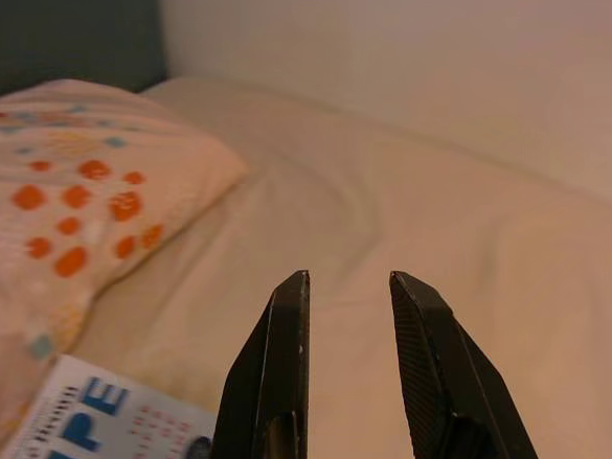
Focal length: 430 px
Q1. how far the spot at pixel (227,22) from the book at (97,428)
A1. Approx. 0.781 m.

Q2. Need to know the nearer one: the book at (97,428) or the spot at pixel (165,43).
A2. The book at (97,428).

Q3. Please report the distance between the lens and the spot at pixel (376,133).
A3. Approx. 0.864 m.

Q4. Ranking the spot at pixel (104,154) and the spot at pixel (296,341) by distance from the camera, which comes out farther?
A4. The spot at pixel (104,154).

